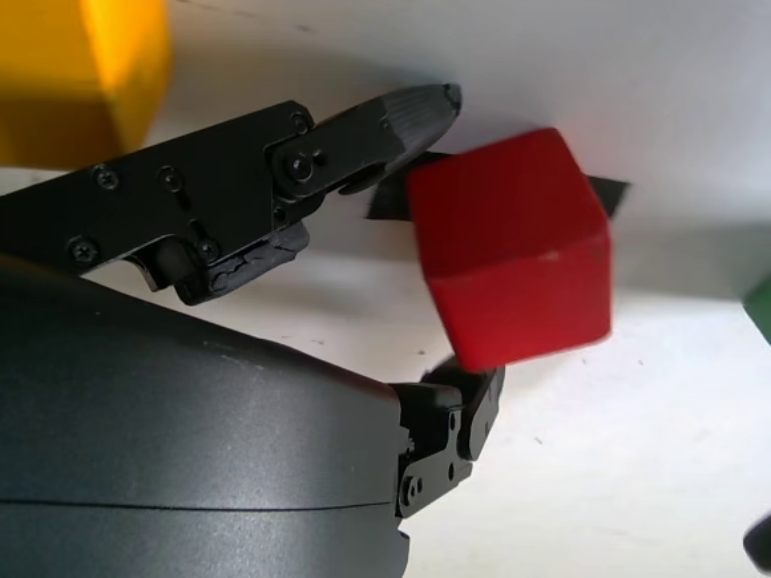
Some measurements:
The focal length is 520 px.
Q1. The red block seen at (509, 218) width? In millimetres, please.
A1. 46 mm

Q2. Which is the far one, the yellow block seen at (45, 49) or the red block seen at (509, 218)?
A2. The red block

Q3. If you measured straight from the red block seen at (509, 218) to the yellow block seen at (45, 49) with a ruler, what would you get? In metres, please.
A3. 0.107 m

